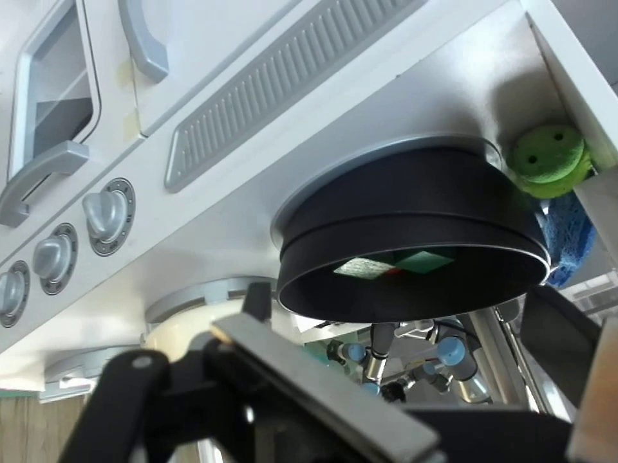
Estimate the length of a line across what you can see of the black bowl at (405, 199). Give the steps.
Real span ≈ 14.4 cm
Opposite edges: (281, 250), (537, 219)
Span in pixels = sqrt((537 - 281)^2 + (250 - 219)^2) = 258 px
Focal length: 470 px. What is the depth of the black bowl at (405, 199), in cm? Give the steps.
Depth = focal length * real span / span in pixels = 470 * 14.4 / 258 = 26.2 cm
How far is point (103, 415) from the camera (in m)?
0.085
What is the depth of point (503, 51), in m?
0.214
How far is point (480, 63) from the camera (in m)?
0.217
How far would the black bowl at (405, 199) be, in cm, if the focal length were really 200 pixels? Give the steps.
Depth = focal length * real span / span in pixels = 200 * 14.4 / 258 = 11.2 cm
